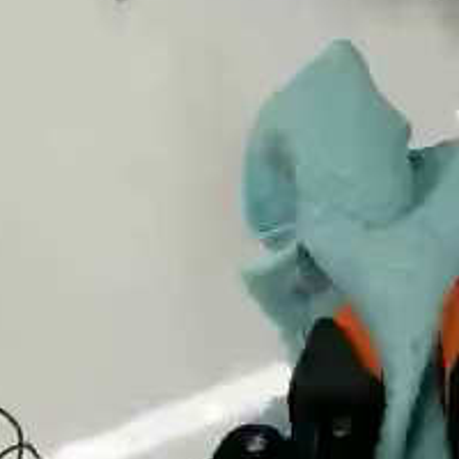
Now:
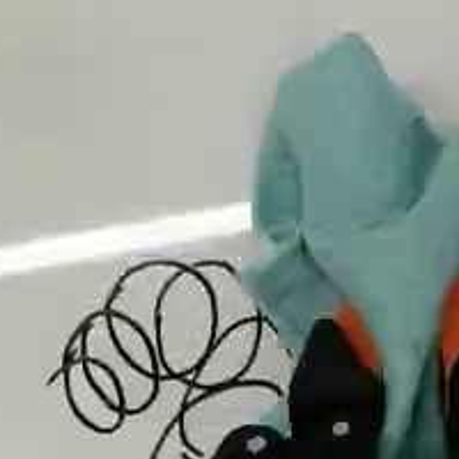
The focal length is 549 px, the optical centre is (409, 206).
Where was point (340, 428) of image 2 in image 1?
moved
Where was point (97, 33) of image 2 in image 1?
out of view
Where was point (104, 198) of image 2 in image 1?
out of view
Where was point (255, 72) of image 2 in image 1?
[25, 258]
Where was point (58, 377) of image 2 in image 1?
out of view
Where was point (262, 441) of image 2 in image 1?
on the gripper
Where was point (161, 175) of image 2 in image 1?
out of view
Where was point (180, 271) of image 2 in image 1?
out of view
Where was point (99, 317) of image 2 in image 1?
out of view
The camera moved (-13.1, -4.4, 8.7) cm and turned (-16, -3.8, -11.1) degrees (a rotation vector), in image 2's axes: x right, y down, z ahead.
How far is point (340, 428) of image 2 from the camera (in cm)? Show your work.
Match in image 1: it moved, so can't triangulate
Depth by eye ≈ 12.3 cm
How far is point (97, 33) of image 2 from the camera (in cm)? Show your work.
Match in image 1: out of view, so can't triangulate
Depth by eye ≈ 24.1 cm
